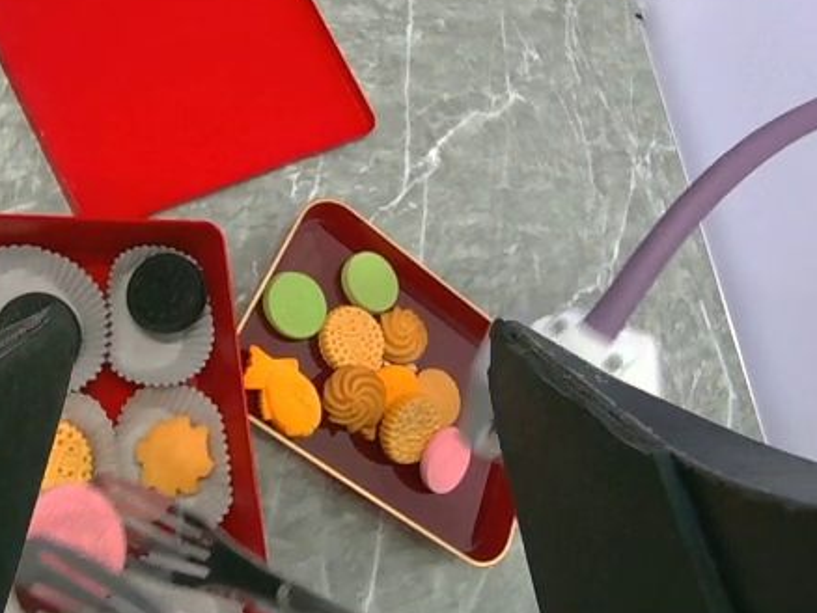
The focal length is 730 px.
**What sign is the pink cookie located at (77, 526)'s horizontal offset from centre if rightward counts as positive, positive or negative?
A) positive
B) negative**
B) negative

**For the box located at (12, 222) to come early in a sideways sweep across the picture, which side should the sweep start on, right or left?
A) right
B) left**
B) left

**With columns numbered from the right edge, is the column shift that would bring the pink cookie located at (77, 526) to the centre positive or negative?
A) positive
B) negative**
B) negative

